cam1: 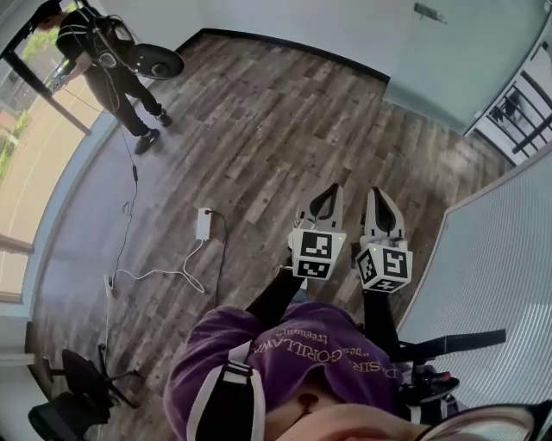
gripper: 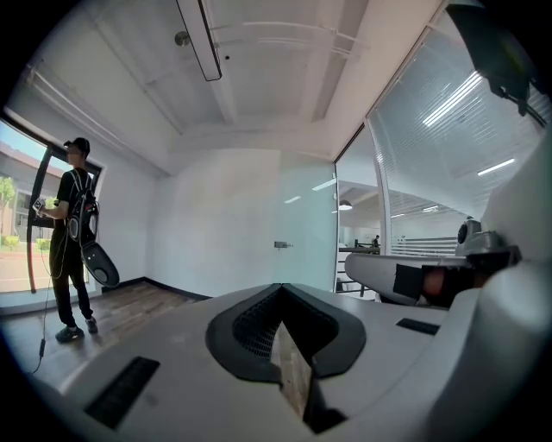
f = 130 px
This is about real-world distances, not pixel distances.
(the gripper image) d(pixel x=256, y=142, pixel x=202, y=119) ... 134 centimeters
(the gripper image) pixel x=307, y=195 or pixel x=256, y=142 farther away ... pixel x=256, y=142
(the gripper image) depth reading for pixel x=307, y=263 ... 163 centimeters
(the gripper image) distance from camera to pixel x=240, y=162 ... 190 centimeters
